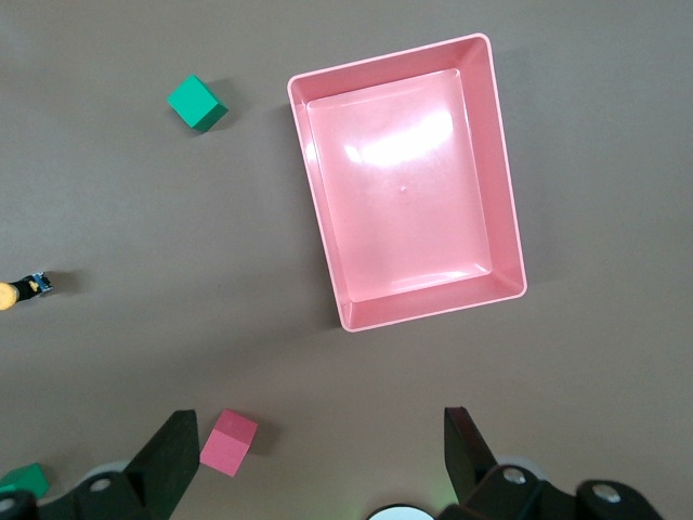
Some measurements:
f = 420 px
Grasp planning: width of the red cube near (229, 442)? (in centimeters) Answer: about 6.1 centimeters
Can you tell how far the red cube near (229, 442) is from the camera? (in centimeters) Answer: about 61.8 centimeters
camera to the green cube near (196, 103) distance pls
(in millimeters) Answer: about 541 millimeters
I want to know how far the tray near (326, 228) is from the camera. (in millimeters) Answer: about 550 millimeters
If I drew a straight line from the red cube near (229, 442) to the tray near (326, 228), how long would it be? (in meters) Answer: about 0.352 meters
